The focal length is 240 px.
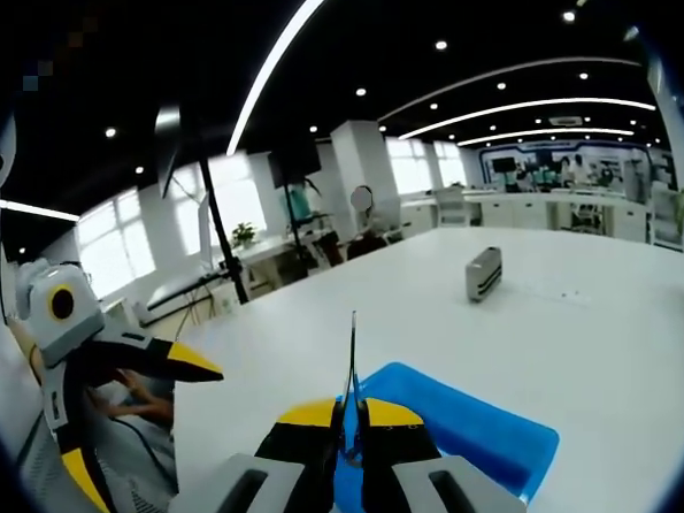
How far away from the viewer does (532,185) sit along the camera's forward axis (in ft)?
12.78

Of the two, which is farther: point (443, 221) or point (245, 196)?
point (245, 196)

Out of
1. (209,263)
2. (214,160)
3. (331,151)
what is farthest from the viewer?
(331,151)

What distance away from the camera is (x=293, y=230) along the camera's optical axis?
1.86 metres

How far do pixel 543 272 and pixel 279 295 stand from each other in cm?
68.1

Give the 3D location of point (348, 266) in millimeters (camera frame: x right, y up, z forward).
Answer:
(23, -32, 802)

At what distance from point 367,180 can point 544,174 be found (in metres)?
3.77

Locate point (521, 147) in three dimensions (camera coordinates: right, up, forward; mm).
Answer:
(4352, 2854, 4368)

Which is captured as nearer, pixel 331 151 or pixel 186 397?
pixel 186 397

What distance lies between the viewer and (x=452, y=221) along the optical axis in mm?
2779

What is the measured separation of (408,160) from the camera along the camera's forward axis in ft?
17.31

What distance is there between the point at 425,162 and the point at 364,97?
282.5cm

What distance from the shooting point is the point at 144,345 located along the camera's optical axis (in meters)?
0.13

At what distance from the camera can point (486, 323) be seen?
0.30m

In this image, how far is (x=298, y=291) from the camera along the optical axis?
66.0cm

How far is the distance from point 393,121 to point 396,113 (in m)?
0.48

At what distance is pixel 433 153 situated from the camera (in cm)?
561.8

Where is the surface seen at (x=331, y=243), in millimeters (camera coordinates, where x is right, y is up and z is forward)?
(-108, 138, 2549)

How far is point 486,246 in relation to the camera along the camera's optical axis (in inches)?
26.17

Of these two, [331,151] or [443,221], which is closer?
[443,221]

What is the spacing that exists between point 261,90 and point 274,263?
6.741 feet

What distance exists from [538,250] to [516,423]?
2.041 feet

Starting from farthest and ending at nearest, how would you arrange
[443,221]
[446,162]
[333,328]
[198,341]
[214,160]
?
[446,162] > [214,160] > [443,221] > [198,341] > [333,328]
